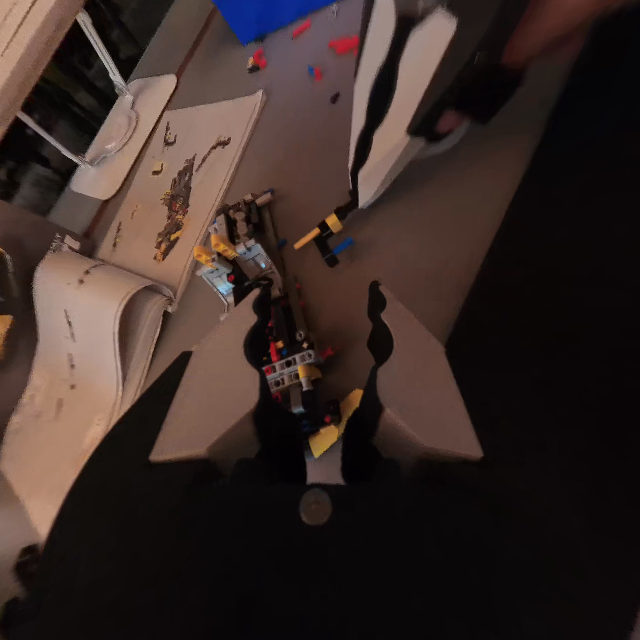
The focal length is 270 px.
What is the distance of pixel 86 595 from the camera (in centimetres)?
4.0

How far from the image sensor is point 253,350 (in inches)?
3.81

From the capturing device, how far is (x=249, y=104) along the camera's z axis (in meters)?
0.32

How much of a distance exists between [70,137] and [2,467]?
2344mm

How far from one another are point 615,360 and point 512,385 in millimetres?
41

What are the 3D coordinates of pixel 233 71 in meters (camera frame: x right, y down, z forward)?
(-0.114, -0.329, 0.356)

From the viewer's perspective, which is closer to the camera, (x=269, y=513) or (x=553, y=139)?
(x=269, y=513)

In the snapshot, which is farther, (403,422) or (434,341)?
(434,341)

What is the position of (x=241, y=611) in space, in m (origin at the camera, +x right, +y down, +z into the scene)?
(-0.011, 0.042, 0.038)

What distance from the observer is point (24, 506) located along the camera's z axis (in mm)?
295

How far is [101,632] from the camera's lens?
0.04m

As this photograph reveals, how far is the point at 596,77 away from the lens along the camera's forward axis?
0.16 meters

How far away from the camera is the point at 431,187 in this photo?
0.654ft

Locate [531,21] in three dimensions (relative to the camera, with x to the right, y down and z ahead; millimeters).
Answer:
(86, -121, 109)

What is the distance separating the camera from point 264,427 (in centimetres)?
7.4

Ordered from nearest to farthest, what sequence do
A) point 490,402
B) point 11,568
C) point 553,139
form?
point 490,402
point 553,139
point 11,568

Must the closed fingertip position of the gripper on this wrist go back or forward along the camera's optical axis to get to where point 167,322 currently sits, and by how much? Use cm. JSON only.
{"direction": "forward", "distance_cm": 12.7}

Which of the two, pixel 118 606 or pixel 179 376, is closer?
pixel 118 606

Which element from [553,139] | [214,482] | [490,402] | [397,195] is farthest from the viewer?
[397,195]

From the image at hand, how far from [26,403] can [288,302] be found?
0.39m

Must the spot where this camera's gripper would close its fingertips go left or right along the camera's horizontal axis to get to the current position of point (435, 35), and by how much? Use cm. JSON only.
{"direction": "right", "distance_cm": 4.9}

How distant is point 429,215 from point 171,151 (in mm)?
359

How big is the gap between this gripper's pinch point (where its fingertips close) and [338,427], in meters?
0.09

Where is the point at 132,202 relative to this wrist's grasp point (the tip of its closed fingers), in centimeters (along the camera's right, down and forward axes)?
(-25.6, -14.6, 21.4)

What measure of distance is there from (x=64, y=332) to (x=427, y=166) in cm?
40.7

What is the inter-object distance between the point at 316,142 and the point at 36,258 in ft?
1.21

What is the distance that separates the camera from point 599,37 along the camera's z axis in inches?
6.47
